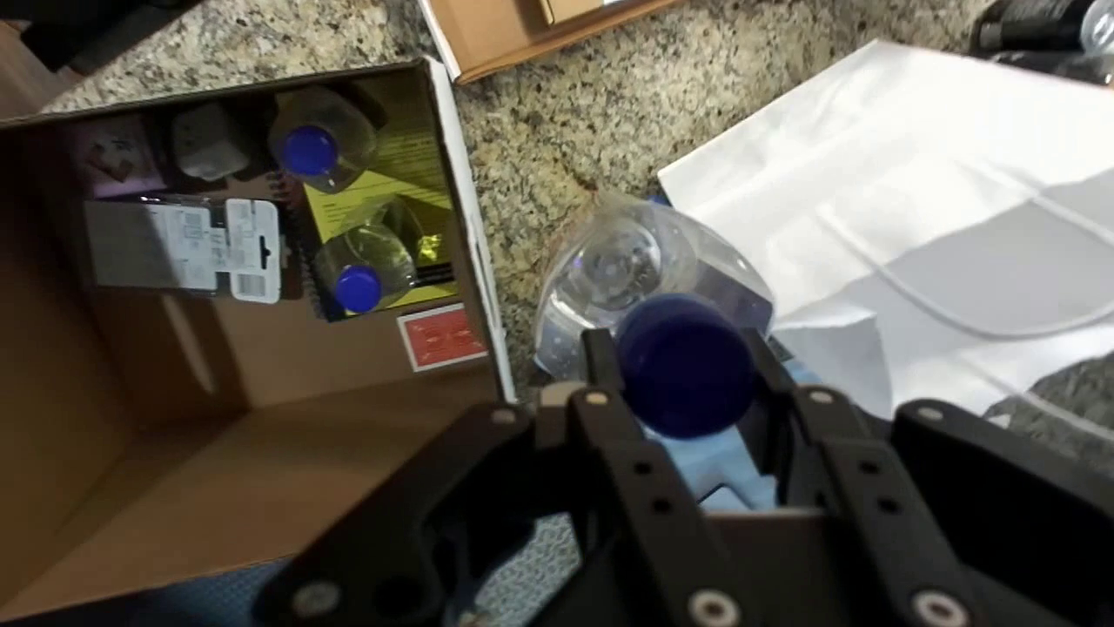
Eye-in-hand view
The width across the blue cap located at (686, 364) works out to 3 cm.
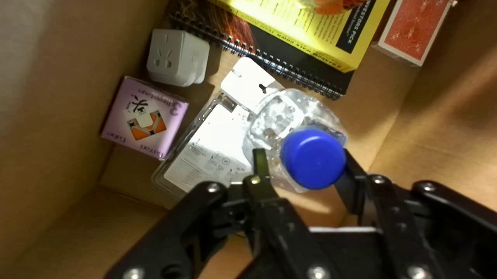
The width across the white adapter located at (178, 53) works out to 6 cm.
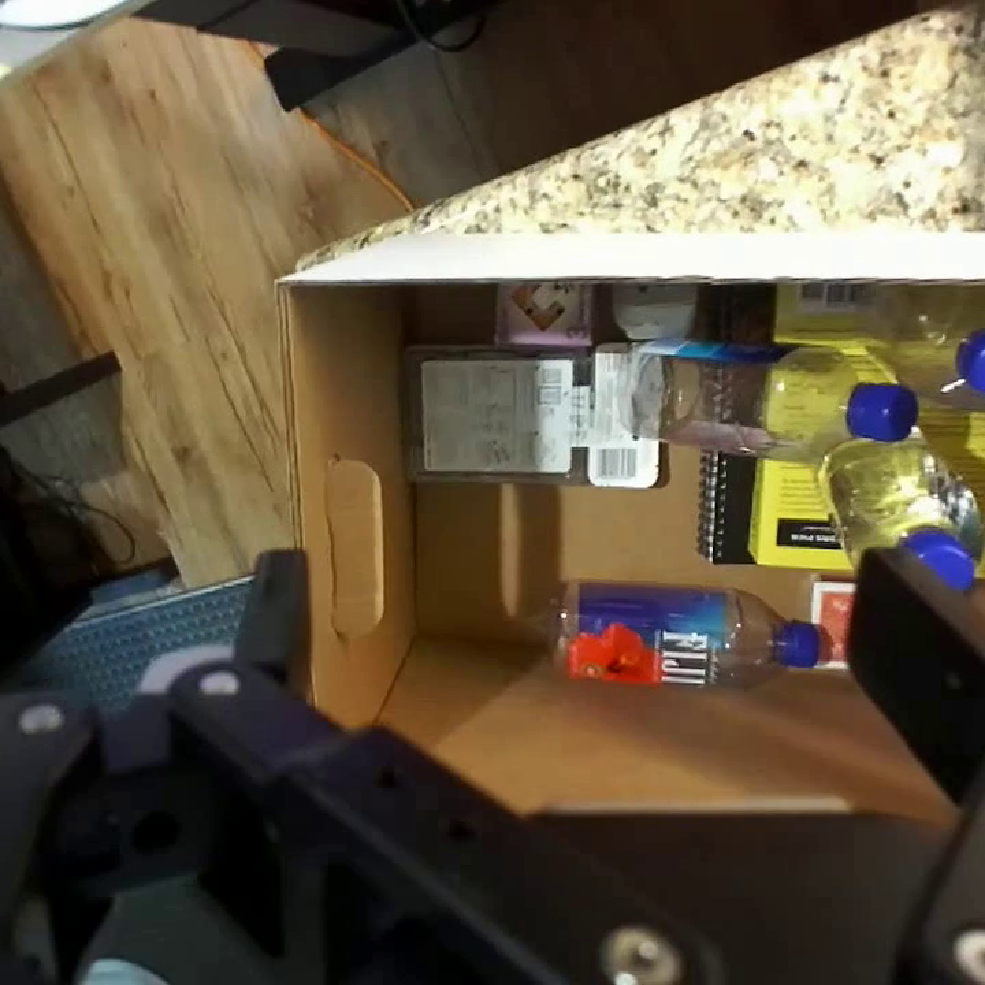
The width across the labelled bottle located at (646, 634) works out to 7 cm.
